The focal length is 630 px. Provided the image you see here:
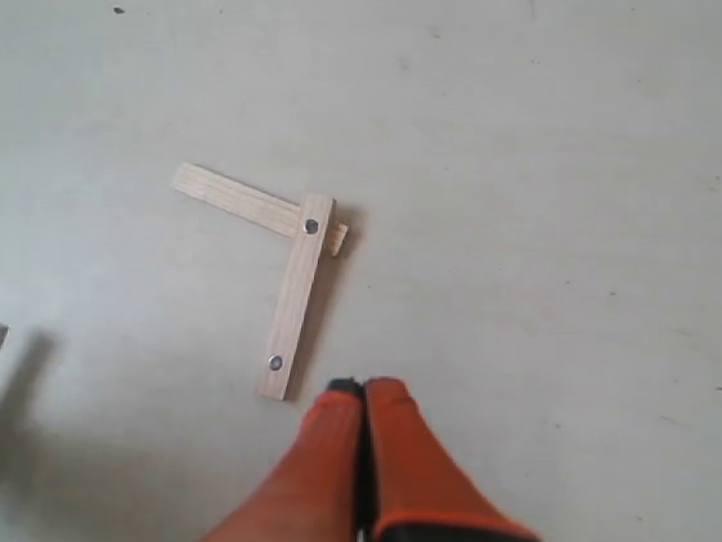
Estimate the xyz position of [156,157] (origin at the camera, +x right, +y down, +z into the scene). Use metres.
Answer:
(-0.125, -0.069, 0.390)

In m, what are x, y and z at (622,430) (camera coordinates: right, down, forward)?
(0.123, 0.075, 0.300)

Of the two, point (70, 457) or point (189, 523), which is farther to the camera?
point (70, 457)

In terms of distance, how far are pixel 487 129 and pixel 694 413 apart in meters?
0.18

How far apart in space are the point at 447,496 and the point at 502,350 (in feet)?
0.82

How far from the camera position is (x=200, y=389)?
1.142 feet

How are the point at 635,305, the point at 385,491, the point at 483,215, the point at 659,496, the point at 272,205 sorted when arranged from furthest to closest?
1. the point at 272,205
2. the point at 483,215
3. the point at 635,305
4. the point at 659,496
5. the point at 385,491

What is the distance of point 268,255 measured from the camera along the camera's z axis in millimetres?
359

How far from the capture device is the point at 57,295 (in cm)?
38.0

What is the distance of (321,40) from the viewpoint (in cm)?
38.8

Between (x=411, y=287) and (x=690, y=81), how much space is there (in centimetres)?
18.3

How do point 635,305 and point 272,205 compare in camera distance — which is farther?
point 272,205

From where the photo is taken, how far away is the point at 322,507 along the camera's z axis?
0.246ft

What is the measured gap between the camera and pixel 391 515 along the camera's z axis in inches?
2.95

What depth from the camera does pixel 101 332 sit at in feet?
1.21

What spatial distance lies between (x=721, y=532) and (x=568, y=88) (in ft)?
0.75

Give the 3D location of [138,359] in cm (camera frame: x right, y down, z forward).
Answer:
(-12.4, 5.0, 35.9)

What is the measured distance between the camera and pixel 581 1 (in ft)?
1.18

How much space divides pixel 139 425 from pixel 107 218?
12.5 centimetres

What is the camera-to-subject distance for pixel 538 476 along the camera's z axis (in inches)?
11.93

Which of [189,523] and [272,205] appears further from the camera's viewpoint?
[272,205]

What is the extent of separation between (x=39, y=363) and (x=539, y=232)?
291 mm

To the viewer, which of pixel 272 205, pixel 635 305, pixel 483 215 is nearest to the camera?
pixel 635 305
